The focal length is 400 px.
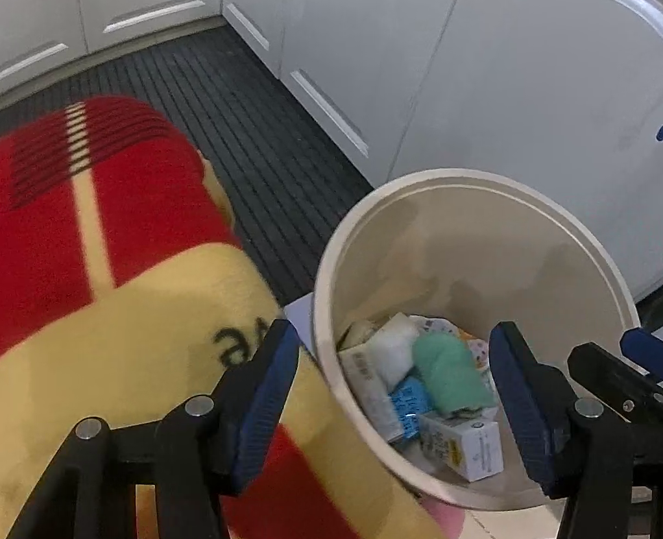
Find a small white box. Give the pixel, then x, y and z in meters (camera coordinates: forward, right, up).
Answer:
(468, 445), at (0.295, 0.108, -0.149)

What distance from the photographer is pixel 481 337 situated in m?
0.460

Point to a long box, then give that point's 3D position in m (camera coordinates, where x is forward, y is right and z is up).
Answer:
(368,387), at (0.382, 0.034, -0.117)

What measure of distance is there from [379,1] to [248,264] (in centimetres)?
55.9

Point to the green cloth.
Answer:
(449, 376)

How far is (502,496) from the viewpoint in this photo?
7.55 inches

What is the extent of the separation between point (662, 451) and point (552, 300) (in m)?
0.335

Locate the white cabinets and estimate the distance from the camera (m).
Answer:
(527,71), 0.389 m

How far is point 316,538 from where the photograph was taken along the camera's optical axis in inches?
4.82

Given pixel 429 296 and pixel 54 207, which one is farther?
pixel 429 296

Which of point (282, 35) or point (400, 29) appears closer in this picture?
point (400, 29)

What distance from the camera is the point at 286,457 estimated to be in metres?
0.137

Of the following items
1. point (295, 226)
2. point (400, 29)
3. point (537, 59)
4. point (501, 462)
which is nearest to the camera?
point (501, 462)

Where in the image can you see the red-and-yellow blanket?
(41, 331)

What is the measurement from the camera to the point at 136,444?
7.5cm

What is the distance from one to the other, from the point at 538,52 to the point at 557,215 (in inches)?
8.38

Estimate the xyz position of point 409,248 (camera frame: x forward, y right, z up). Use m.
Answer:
(0.375, 0.074, 0.020)

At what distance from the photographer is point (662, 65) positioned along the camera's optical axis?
24.6cm

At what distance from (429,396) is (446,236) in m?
0.164

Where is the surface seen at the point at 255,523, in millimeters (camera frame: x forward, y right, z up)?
(122, -31, -92)

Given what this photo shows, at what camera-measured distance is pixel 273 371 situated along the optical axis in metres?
0.102

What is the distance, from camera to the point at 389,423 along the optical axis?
36.8cm

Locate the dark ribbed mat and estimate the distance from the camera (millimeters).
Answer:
[215,116], 930 millimeters
